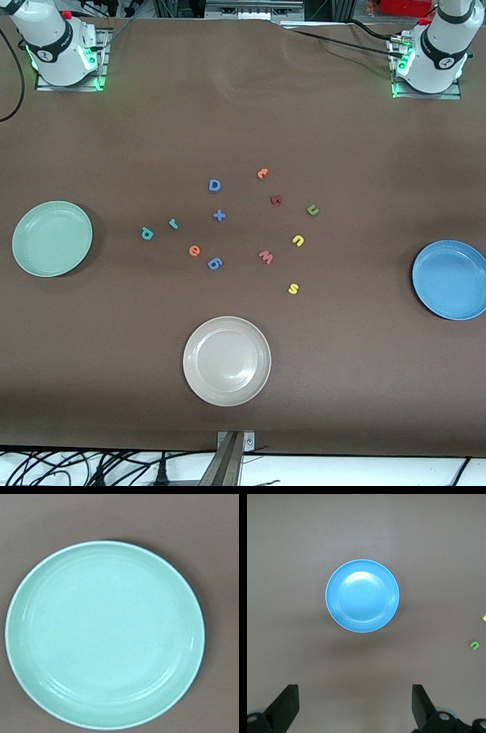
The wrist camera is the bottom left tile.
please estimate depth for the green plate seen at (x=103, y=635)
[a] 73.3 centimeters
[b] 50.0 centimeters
b
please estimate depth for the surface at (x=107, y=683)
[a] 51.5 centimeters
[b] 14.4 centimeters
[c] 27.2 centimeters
a
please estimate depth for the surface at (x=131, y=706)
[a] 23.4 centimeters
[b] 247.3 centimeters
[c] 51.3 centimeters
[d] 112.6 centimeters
c
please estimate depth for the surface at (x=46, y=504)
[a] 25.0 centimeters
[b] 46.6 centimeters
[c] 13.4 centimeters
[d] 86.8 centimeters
b
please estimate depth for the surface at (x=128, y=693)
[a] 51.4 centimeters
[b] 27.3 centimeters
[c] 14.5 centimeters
a
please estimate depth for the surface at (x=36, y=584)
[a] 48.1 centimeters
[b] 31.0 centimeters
a
